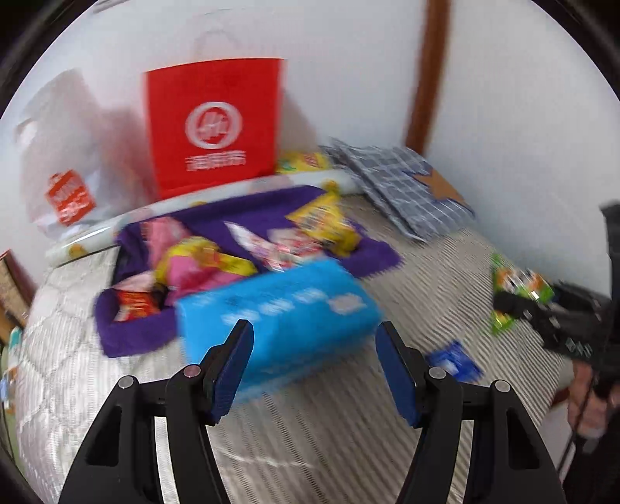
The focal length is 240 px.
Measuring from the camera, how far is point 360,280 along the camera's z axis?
297mm

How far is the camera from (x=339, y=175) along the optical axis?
458mm

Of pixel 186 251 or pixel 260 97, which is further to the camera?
pixel 260 97

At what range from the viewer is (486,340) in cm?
23.0

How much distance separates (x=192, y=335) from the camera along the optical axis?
0.499ft

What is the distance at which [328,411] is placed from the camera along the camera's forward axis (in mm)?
172

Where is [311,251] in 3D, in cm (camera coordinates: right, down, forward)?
(-0.4, -1.5, 27.5)

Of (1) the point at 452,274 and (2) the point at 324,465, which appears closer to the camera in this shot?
(2) the point at 324,465

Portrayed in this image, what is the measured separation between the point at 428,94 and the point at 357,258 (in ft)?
2.010

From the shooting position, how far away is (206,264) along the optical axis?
22.0 cm

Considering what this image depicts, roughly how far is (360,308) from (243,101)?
359 mm

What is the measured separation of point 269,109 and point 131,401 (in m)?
0.420

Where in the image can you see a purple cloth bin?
(131,330)

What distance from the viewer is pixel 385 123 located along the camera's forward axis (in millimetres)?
579

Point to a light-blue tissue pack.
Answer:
[278, 314]

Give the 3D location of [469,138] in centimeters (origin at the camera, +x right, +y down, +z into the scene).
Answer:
(41.7, -33.9, 47.8)

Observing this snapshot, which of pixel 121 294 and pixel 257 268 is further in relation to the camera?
pixel 257 268

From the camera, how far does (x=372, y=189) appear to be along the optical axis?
433 mm

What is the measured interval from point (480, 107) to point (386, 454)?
0.722m
